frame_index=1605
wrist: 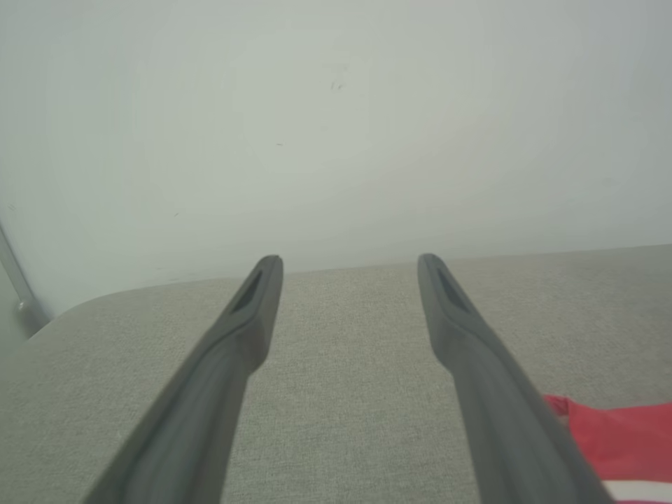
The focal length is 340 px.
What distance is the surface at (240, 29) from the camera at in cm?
53.6
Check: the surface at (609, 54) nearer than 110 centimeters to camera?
yes
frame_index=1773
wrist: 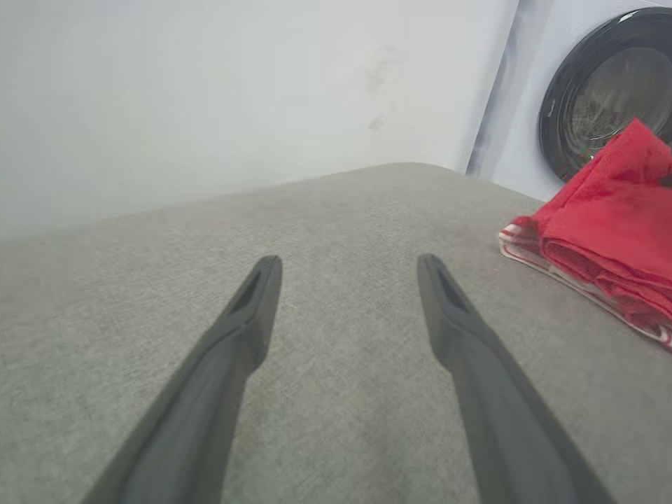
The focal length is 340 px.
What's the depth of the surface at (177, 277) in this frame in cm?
24.1
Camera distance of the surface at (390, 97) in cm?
74.6
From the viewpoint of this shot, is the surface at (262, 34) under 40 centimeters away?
no
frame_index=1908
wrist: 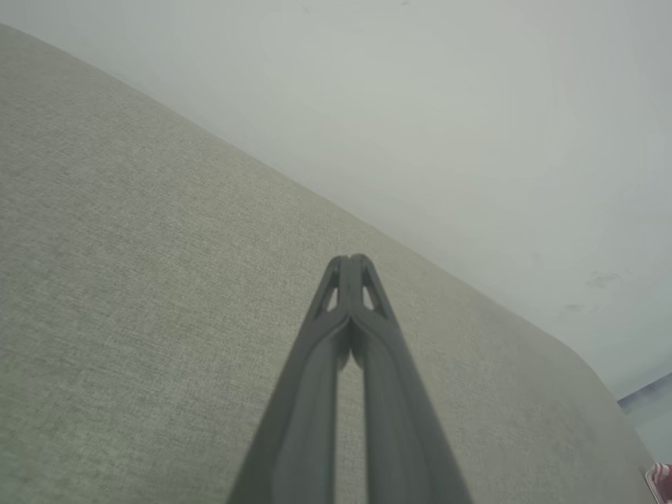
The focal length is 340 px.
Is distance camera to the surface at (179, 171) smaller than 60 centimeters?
yes
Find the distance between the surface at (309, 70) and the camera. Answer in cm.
54.3
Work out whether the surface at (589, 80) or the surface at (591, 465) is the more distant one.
surface at (589, 80)
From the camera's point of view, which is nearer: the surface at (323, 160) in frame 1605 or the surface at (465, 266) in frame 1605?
surface at (465, 266) in frame 1605
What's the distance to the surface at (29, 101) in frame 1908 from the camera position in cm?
28.0
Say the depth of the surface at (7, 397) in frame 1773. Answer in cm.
15.5
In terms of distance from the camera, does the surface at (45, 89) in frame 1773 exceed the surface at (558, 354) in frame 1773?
yes
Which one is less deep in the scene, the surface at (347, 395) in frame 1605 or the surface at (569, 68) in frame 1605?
surface at (347, 395) in frame 1605
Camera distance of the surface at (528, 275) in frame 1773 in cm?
28.7
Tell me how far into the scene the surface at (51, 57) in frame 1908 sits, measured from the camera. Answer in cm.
34.8
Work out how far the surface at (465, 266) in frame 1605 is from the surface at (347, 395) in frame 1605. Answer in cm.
28.1
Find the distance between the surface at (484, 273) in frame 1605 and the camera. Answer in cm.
45.3
